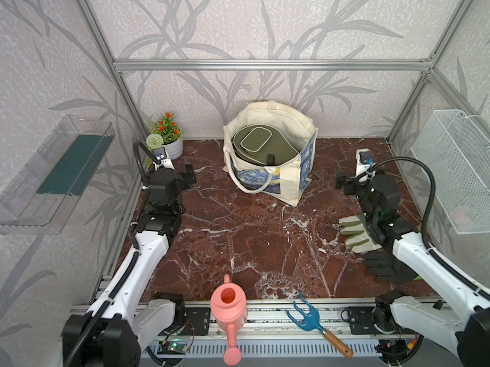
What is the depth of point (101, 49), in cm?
89.1
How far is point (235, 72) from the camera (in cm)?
101.1
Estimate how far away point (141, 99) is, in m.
1.094
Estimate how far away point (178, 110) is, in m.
1.150
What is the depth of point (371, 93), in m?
1.092
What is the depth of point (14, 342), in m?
0.597
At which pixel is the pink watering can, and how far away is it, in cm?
(229, 310), 66.9 cm
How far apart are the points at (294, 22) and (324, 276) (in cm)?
85.9
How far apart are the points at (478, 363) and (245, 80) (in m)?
0.997
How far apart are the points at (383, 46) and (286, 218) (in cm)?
73.3
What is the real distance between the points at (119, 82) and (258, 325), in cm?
98.7
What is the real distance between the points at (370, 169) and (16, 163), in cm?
86.1
